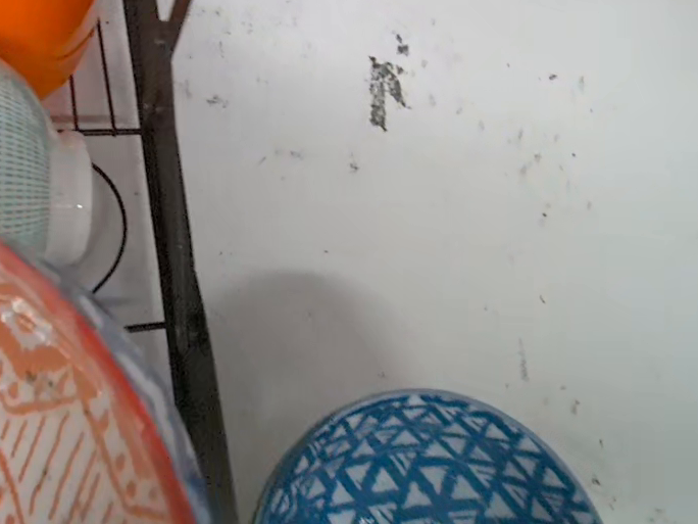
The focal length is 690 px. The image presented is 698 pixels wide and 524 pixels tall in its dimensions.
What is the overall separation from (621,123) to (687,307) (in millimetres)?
116

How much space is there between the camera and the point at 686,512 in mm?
412

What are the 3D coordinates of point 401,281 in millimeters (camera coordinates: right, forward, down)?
(24, 382, 8)

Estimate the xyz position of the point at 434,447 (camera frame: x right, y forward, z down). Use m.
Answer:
(0.027, 0.272, 0.062)

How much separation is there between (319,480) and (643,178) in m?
0.319

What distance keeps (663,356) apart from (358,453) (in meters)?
0.243

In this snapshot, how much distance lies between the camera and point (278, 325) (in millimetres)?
343

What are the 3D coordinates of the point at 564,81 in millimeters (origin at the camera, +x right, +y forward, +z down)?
(136, 485, -114)

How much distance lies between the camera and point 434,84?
0.437 meters

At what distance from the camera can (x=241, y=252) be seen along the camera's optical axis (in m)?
0.346

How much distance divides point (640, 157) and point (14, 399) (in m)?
0.448

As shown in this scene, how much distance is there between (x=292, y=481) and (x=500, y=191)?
237mm

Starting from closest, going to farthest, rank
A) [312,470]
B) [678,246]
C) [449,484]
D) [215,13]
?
1. [312,470]
2. [449,484]
3. [215,13]
4. [678,246]

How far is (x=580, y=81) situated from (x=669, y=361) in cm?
17.3

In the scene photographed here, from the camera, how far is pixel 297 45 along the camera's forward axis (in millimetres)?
402

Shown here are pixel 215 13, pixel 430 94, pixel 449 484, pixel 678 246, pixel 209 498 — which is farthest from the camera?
pixel 678 246

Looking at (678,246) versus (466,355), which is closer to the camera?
(466,355)

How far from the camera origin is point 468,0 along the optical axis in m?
0.474

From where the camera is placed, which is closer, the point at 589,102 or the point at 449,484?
the point at 449,484

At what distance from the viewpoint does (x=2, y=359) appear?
12.0 centimetres

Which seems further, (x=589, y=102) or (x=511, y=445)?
(x=589, y=102)

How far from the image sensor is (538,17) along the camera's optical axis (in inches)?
19.50

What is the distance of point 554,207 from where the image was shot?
1.456ft
